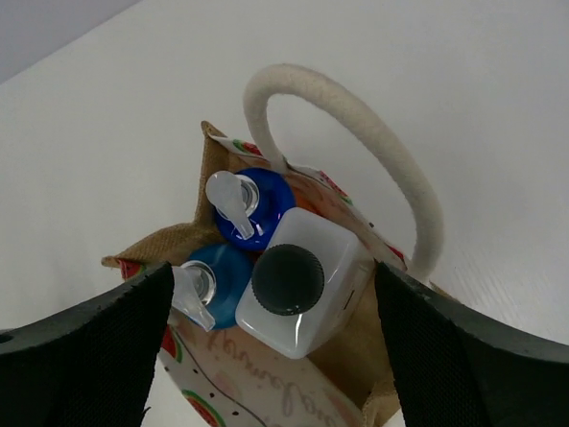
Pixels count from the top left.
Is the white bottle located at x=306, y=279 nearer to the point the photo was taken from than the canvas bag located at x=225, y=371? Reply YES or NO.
YES
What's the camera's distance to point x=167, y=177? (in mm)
It's roughly 432 mm from the lens.
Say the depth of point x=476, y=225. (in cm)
That's 33.1 cm.
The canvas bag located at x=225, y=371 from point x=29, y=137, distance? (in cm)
My estimate is 45.0 cm.
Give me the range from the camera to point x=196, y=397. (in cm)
22.2 cm.
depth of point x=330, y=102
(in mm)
112 mm from the camera.
